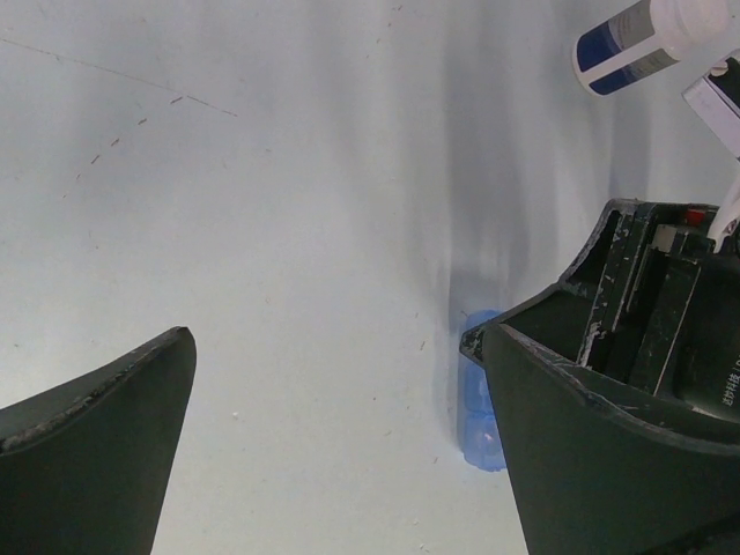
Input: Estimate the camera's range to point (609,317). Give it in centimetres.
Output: 20 cm.
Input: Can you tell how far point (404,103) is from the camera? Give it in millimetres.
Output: 294 mm.
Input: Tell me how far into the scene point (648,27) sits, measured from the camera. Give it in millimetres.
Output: 345 mm.
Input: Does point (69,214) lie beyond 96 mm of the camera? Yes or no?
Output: Yes.
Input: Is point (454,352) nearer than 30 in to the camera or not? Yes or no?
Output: Yes.
